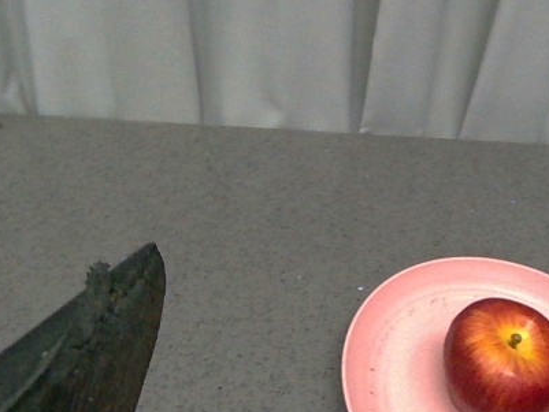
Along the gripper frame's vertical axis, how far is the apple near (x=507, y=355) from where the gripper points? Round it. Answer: Move 21 cm down.
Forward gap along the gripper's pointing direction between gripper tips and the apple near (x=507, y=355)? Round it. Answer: 15 cm.
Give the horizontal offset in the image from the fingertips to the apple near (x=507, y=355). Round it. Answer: Looks like 10 cm to the right.
